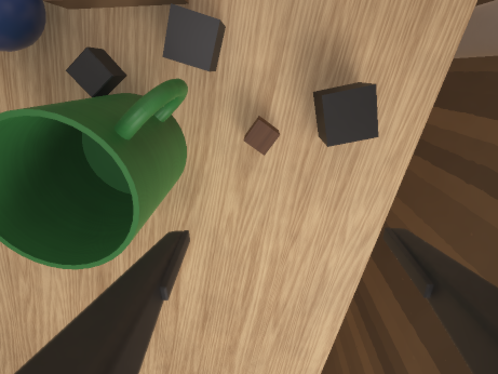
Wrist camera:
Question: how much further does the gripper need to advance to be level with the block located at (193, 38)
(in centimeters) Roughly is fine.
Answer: about 11 cm

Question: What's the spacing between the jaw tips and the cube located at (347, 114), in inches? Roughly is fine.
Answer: about 5 in

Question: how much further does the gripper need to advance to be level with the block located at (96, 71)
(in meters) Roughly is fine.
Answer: about 0.12 m

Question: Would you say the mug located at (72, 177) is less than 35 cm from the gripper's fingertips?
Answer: yes

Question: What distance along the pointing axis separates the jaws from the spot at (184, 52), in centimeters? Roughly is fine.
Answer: about 11 cm

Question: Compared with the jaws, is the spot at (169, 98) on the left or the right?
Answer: left

